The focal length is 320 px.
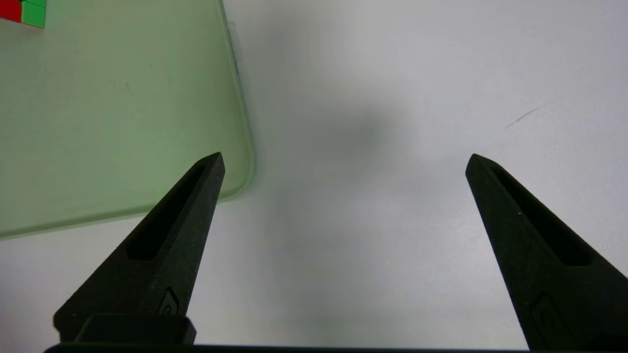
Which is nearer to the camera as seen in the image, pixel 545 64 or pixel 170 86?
pixel 545 64

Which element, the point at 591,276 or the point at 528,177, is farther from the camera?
the point at 528,177

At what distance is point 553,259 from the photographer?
7.4cm

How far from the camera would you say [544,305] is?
0.245ft

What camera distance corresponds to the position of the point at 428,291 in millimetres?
253

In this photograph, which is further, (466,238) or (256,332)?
(256,332)

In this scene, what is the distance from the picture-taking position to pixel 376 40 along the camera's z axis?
0.233m

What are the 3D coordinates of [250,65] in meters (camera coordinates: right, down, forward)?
(-0.053, -0.091, 0.256)

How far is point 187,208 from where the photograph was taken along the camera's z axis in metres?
0.091

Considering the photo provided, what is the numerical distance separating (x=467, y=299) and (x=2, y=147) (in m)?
0.461

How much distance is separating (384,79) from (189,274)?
0.198 metres

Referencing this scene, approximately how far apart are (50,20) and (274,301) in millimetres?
326

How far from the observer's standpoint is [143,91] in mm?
278

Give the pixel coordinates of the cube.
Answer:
(21, 10)

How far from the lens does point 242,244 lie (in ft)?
0.925

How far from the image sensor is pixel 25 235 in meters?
0.332

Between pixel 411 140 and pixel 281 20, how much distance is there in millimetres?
137

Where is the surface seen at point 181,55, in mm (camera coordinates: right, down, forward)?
(-113, -103, 266)
